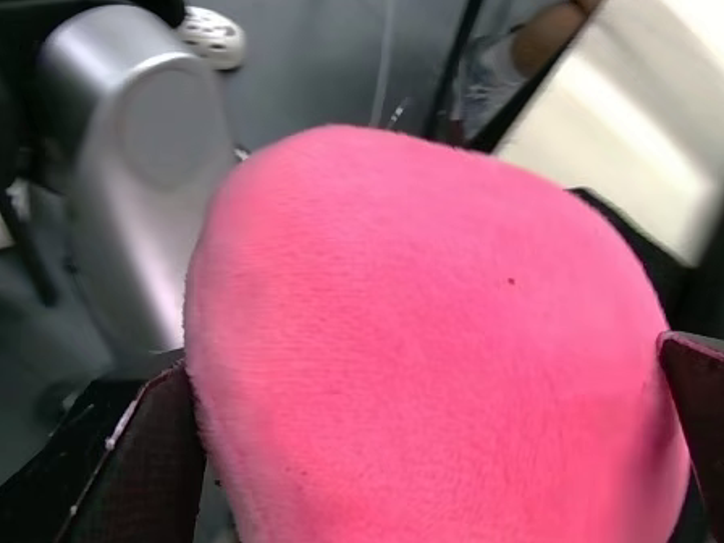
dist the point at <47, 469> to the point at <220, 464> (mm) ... 22
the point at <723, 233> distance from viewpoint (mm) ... 205
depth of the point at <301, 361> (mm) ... 77
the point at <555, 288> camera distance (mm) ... 91
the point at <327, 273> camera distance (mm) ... 82
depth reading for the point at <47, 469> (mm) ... 64
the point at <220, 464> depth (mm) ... 80
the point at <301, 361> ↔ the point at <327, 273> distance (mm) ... 12
